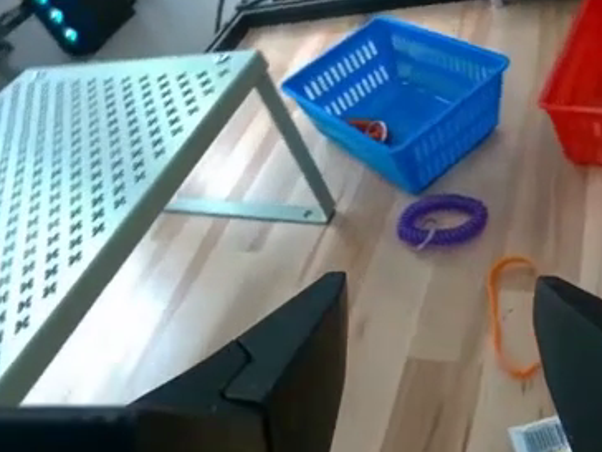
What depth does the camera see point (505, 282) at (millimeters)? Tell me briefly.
The estimated depth of point (505, 282) from the camera is 303 mm.
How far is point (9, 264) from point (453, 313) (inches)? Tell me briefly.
Going straight from point (9, 264) to point (453, 313) covers 8.8 in.
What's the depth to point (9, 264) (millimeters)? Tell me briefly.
From where the picture was taken, point (9, 264) is about 264 mm away.
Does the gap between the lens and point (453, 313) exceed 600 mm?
no
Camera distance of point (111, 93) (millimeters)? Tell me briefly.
Point (111, 93) appears at a camera distance of 346 mm.
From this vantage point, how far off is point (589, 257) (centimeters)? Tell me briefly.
The z-distance from the camera to point (589, 257) is 28.9 cm.
